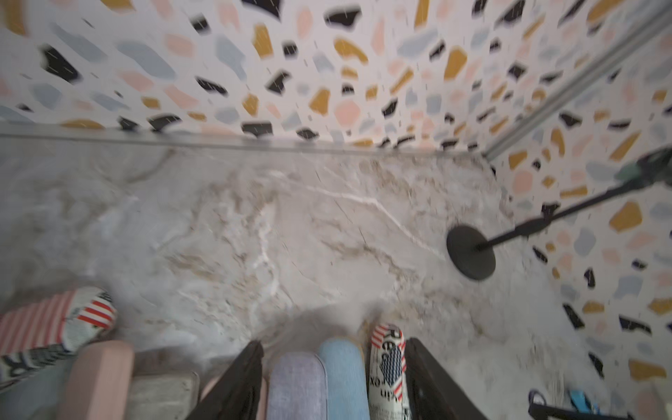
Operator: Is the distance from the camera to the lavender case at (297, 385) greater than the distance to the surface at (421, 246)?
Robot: no
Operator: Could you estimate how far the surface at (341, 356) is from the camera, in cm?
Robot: Somewhere near 27.7 cm.
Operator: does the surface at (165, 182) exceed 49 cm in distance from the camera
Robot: no
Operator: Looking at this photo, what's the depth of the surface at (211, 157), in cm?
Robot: 39.3 cm or so.
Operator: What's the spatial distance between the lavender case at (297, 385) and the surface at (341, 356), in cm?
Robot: It comes to 5.9 cm.
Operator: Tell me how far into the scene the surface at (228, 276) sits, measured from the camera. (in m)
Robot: 0.329 m.
